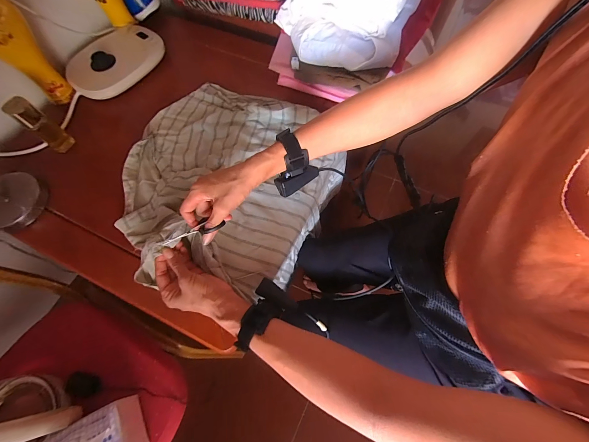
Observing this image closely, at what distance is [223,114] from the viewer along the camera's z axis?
56.9 cm

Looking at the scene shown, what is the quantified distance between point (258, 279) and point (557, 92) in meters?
0.406

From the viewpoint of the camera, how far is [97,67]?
1.977ft

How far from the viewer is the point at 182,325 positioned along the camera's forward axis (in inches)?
17.44

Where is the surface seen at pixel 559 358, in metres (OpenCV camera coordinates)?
(0.167, 0.086, 0.171)

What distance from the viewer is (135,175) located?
532 mm

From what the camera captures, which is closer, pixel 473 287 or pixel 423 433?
pixel 423 433

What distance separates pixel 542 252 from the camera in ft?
0.603

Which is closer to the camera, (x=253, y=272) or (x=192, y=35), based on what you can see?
(x=253, y=272)

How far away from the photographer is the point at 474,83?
28.5 centimetres

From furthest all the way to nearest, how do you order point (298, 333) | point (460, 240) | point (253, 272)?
1. point (253, 272)
2. point (298, 333)
3. point (460, 240)

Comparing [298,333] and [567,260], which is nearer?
[567,260]

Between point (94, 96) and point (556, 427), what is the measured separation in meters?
0.845

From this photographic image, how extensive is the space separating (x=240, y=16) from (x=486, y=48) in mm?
579

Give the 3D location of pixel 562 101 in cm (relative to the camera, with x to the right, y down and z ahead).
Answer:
(18.2, -8.1, 18.5)

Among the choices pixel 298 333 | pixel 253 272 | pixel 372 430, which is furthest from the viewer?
pixel 253 272

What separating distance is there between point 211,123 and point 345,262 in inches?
15.63

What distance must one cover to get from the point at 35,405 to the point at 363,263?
674 mm

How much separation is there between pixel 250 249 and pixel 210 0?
0.585 meters

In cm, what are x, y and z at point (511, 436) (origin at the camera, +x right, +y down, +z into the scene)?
(14.5, 14.4, 18.1)

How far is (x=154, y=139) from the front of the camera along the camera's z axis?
559 mm

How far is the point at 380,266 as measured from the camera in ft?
1.766

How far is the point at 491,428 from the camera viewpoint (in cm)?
19.3
